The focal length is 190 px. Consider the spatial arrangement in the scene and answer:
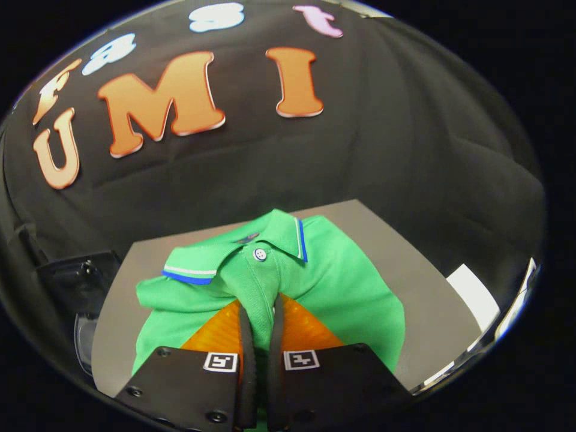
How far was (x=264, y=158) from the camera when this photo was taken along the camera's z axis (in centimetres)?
59.7

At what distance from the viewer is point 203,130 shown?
1.582 ft

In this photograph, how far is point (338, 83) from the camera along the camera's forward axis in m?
0.504

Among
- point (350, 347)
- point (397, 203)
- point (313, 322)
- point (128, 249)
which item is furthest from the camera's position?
point (397, 203)

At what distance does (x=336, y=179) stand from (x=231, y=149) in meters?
0.399

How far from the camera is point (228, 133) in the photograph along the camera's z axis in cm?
51.6

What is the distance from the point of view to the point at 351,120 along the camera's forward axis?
0.595m

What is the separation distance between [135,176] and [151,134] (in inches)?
6.86

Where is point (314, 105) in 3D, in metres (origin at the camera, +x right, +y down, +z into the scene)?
(0.101, -0.420, 0.538)

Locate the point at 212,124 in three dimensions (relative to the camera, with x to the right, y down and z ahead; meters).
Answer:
(-0.214, -0.314, 0.479)

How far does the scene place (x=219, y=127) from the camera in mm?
494

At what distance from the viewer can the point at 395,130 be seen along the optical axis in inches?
25.45

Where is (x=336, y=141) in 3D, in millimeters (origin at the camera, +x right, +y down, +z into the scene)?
(179, -300, 628)

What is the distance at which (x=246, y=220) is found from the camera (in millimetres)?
702

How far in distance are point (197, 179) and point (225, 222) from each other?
21.1cm

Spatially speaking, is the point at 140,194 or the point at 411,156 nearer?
the point at 140,194

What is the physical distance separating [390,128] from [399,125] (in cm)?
6.2

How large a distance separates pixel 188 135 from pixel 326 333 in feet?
2.007

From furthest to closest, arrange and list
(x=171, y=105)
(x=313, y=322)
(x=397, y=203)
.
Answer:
(x=397, y=203), (x=171, y=105), (x=313, y=322)

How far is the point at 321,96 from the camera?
0.524 m

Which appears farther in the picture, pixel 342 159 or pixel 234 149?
pixel 342 159

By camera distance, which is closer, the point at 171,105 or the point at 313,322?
the point at 313,322

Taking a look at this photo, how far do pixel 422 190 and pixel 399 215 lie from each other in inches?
8.39
